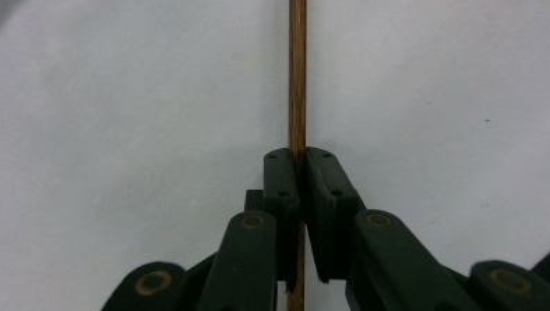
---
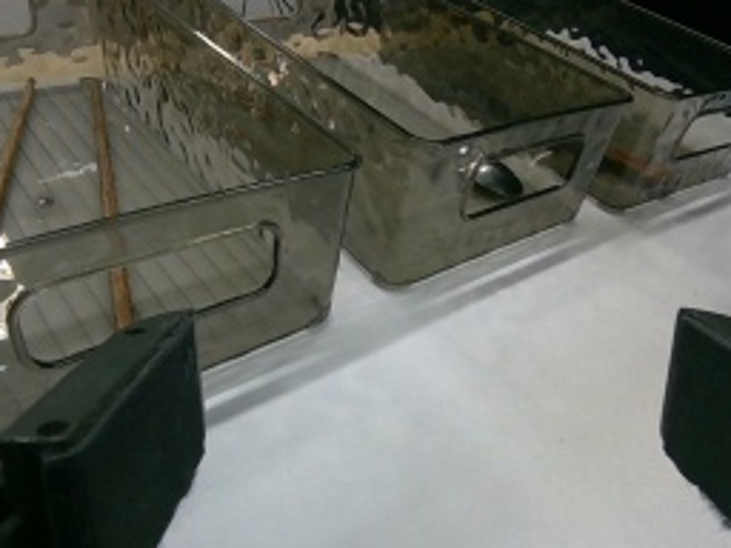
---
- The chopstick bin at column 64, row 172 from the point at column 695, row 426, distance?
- 31.5 cm
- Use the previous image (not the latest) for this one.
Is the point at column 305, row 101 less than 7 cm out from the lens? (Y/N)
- N
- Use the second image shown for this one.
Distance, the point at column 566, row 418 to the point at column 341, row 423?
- 9.0 cm
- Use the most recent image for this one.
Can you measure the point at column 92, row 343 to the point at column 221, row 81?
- 12.7 cm
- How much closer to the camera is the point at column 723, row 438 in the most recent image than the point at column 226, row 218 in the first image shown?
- 3.6 cm
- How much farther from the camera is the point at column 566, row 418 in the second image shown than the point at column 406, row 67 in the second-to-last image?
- 12.9 cm
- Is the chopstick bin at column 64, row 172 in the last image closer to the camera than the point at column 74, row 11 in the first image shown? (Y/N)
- N
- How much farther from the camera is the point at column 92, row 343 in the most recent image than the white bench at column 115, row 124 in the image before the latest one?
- 12.1 cm
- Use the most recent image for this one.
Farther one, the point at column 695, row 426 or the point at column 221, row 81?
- The point at column 221, row 81
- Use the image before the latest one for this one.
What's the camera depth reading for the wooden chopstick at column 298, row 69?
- 10.9 cm
